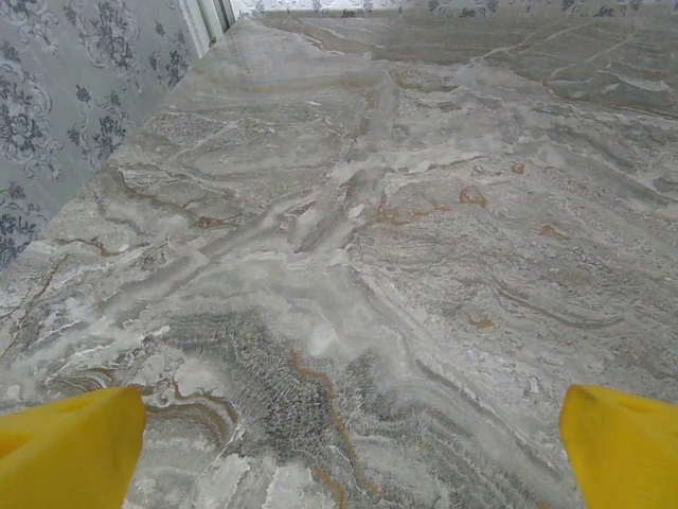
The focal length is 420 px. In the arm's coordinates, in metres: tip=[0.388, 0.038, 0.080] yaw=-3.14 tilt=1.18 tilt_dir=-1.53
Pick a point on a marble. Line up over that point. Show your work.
Marble: at (358, 255)
Where the gripper would land: (365, 481)
Gap right in the picture ~ -0.001 m
Gap up in the picture ~ 0.097 m
Picture right, in the arm's axes = (cos(yaw), sin(yaw)) = (cos(-3.14), sin(-3.14)) = (-1.000, -0.002)
Picture up, in the arm's axes = (-sin(yaw), cos(yaw)) = (0.002, -1.000)
Move = gap right * picture right + gap up * picture up = -0.001 * (-1.000, -0.002) + 0.097 * (0.002, -1.000) = (0.001, -0.097) m
New position = tip + move = (0.388, 0.038) + (0.001, -0.097) = (0.389, -0.059) m
Distance to move = sqrt(0.001**2 + (-0.097)**2) = 0.097 m
Lined up before moving (within 0.02 m)? 0.097 >= 0.02, so no
